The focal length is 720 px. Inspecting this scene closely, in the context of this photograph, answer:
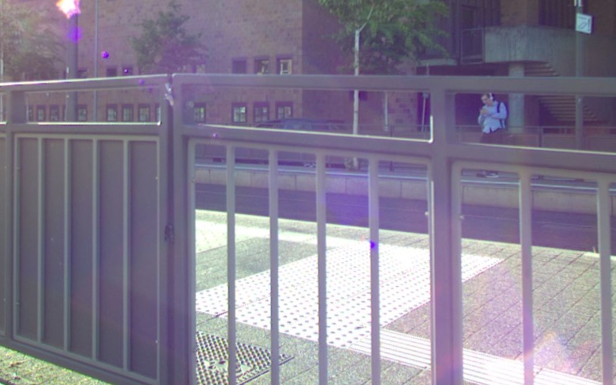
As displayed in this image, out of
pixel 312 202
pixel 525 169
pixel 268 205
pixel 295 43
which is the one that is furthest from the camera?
pixel 295 43

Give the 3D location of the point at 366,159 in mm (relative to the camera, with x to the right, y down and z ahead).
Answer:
(1140, -662, 15200)

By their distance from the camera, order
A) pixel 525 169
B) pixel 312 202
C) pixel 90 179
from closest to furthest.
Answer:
1. pixel 312 202
2. pixel 525 169
3. pixel 90 179

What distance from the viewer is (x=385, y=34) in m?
25.0

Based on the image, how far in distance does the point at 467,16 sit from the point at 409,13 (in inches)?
522

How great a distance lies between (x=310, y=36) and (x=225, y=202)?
66.4 ft

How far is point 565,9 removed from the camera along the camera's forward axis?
129ft

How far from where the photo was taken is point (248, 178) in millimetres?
13822

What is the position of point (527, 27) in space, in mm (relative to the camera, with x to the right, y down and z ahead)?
(8678, -6551, 30532)

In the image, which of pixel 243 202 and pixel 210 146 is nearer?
pixel 243 202

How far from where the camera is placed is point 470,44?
106ft

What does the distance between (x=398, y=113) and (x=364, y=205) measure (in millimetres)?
17428

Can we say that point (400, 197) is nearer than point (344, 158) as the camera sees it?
Yes

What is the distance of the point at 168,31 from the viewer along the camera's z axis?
30.5m

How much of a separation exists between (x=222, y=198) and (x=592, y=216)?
5407 mm

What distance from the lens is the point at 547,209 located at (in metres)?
11.2

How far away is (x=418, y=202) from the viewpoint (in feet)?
39.6

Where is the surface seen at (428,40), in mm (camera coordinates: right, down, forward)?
(3807, -4787, 23945)

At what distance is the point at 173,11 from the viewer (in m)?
30.4

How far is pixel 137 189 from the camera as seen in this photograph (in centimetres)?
1361

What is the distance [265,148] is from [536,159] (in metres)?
5.87

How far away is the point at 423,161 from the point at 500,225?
5527 millimetres

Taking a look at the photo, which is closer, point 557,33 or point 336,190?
point 336,190
